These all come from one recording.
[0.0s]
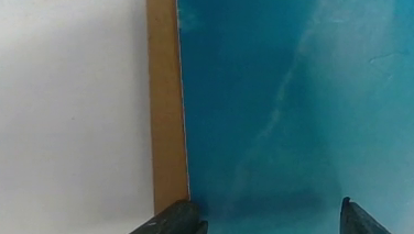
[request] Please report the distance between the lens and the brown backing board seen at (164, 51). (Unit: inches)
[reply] Maybe 5.3 inches.
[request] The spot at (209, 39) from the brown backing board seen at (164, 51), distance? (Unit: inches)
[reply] Somewhere around 0.5 inches.
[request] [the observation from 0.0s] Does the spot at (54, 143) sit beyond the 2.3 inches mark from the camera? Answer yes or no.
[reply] Yes
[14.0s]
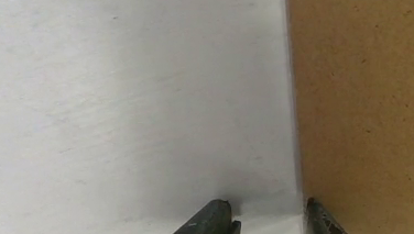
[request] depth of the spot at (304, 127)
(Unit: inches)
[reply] The camera is 5.3 inches from the spot at (304, 127).
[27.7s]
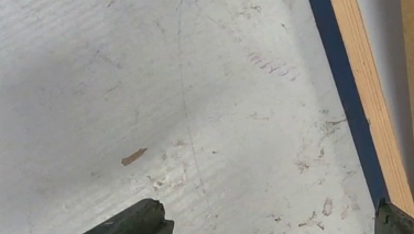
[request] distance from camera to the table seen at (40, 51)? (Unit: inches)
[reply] Its depth is about 8.0 inches.
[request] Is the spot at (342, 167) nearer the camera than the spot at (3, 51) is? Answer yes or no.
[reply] No
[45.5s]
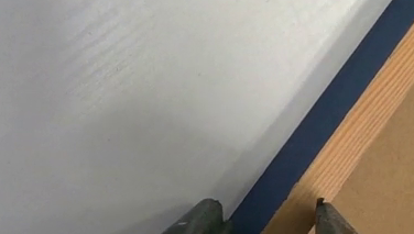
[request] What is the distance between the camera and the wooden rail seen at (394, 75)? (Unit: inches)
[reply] It's roughly 5.7 inches from the lens.
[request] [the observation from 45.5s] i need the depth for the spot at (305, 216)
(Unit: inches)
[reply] I'd say 5.6 inches.
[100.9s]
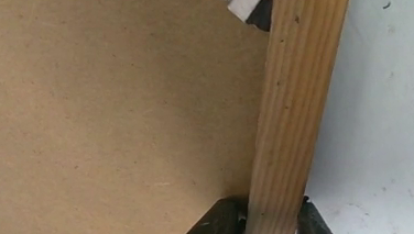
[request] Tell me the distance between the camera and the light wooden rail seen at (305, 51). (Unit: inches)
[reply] 4.2 inches or so.
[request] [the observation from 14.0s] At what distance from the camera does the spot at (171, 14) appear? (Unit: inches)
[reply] Around 4.7 inches.
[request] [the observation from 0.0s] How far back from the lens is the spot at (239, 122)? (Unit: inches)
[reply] The camera is 5.6 inches from the spot at (239, 122).
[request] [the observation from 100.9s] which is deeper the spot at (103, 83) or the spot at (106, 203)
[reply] The spot at (106, 203) is further.
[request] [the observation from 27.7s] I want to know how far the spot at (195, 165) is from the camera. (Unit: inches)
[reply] 9.1 inches or so.
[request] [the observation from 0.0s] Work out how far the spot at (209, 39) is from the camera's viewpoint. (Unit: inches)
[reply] Approximately 5.2 inches.
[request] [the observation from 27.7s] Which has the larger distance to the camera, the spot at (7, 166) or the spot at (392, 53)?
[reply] That would be the spot at (392, 53).
